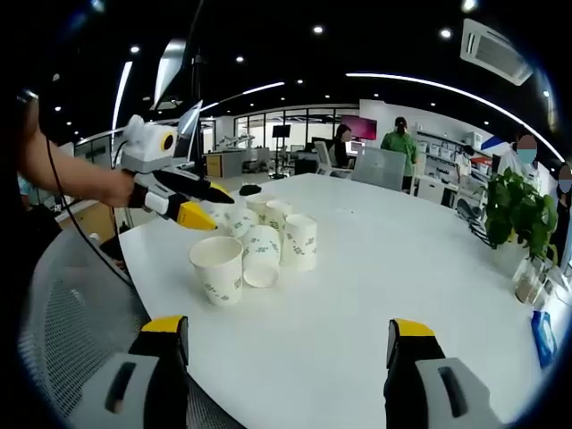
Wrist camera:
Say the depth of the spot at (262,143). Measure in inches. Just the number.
200.6
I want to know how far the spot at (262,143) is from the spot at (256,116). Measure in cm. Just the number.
89.2
